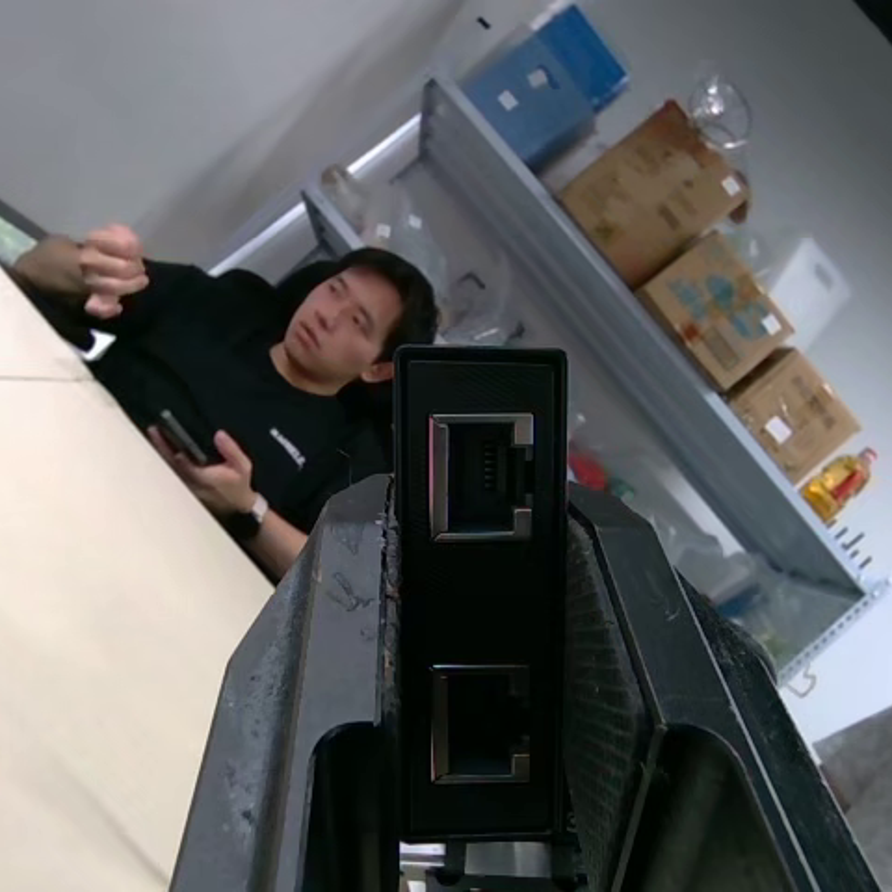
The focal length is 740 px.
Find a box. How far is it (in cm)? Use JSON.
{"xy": [480, 595], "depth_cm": 8.3}
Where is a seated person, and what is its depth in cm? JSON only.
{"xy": [294, 398], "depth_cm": 108.8}
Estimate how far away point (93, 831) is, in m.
0.237
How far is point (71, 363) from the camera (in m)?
0.596
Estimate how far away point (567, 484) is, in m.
0.086
